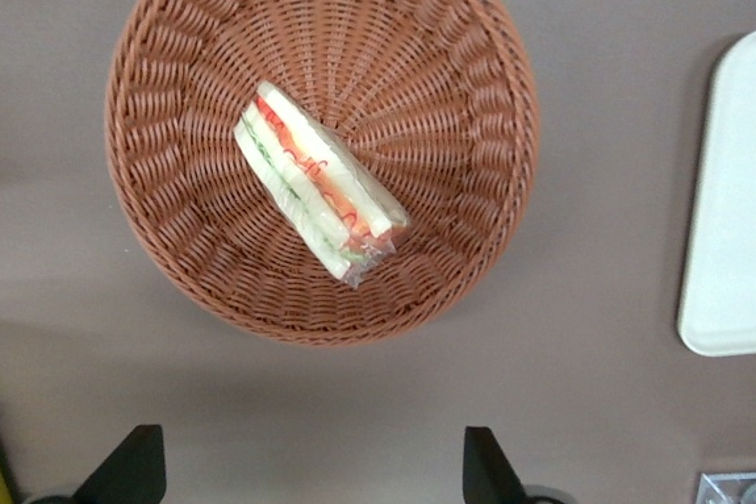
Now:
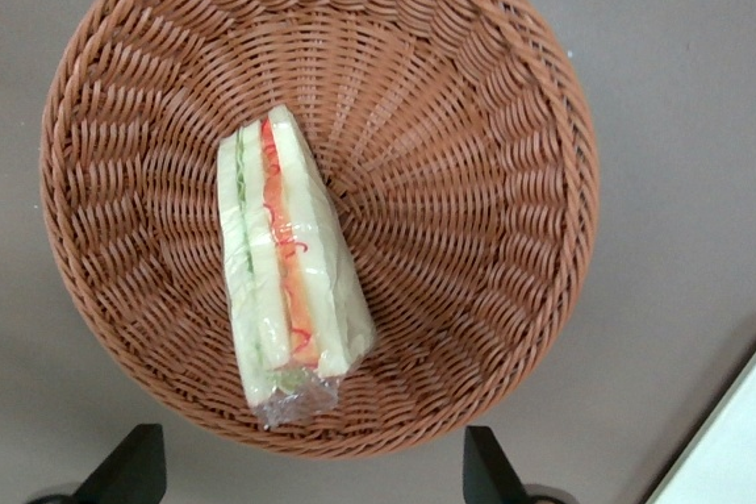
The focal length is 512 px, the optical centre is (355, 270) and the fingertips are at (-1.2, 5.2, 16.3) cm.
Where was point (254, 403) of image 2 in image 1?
[341, 275]
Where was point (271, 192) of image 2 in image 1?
[285, 140]
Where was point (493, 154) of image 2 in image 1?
[455, 82]
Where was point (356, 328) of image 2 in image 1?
[390, 206]
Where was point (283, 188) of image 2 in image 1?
[291, 132]
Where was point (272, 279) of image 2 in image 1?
[313, 191]
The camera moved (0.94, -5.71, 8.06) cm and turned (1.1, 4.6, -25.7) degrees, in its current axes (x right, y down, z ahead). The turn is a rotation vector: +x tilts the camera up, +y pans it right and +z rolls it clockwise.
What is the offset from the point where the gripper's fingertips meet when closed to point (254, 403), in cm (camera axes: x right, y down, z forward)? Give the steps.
Match in image 1: (341, 275)
Lens distortion: small
With the camera's turn undone = (341, 275) rotated by (-1.1, -4.6, 25.7) degrees = (298, 269)
Shift in y = 269 - 403 = -134 px
Pixels from centre = 269 - 270 = -1 px
Depth = (focal length * move down - pixels from centre * move ahead) / shift = (512 * (-5.71) - (-1) * 8.06) / (-134) = (-2923.52 - (-8.06)) / (-134) = -2915.46 / (-134) = 21.8 cm
Right of the camera = (x - centre x) * depth / focal length = (254 - 355) * 21.8 / 512 = -4.3 cm
Down from the camera = (y - centre y) * depth / focal length = (403 - 270) * 21.8 / 512 = 5.7 cm
Offset = (right, down, depth) - fingertips = (-4.3, 5.7, 21.8) - (-1.2, 5.2, 16.3) = (-3.1, 0.5, 5.5) cm
Is that point where the fingertips would close? no
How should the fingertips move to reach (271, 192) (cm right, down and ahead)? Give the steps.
Match in image 1: (285, 140)
Lens distortion: small
With the camera's turn undone = (285, 140) rotated by (-1.1, -4.6, 25.7) degrees = (306, 122)
Shift in y = 122 - 192 = -70 px
Pixels from centre = 122 - 270 = -148 px
Depth = (focal length * move down - pixels from centre * move ahead) / shift = (512 * (-5.71) - (-148) * 8.06) / (-70) = (-2923.52 - (-1192.88)) / (-70) = -1730.64 / (-70) = 24.7 cm
Right of the camera = (x - centre x) * depth / focal length = (271 - 355) * 24.7 / 512 = -4.1 cm
Down from the camera = (y - centre y) * depth / focal length = (192 - 270) * 24.7 / 512 = -3.8 cm
Offset = (right, down, depth) - fingertips = (-4.1, -3.8, 24.7) - (-1.2, 5.2, 16.3) = (-2.9, -9.0, 8.4) cm
Is that point where the fingertips would close? no
